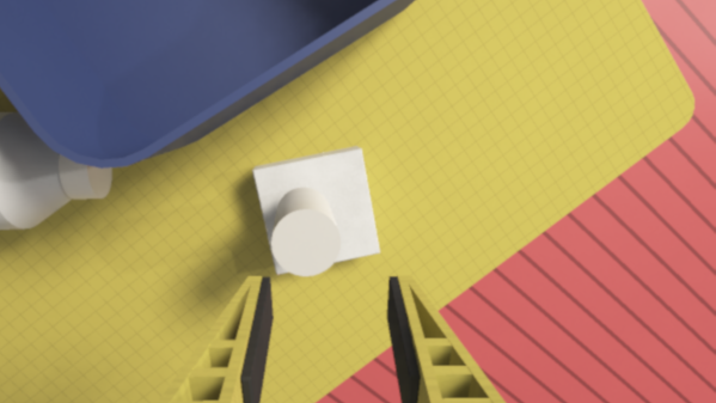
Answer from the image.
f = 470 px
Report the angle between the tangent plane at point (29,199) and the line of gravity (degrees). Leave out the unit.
45
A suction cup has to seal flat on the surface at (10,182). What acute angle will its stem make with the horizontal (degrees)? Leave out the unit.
56
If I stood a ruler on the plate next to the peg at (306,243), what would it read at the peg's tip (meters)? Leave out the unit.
0.06
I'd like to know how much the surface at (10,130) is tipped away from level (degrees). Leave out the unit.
61
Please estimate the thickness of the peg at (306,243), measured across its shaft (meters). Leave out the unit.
0.03
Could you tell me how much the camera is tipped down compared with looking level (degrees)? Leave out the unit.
76
